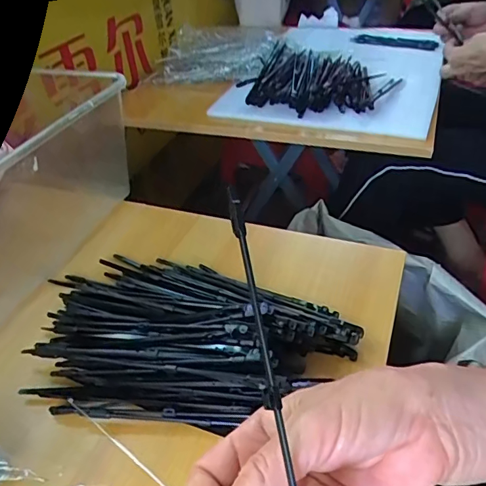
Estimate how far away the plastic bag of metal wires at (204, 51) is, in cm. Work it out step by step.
Edge pixels: (145, 80), (280, 34)
True size ≈ 30.4 cm
Size in the image = sqrt((280 - 145)^2 + (80 - 34)^2) = 143 px
Focal length ≈ 460 px
Depth = focal length * true size / size in the image = 460 * 30.4 / 143 = 97.8 cm
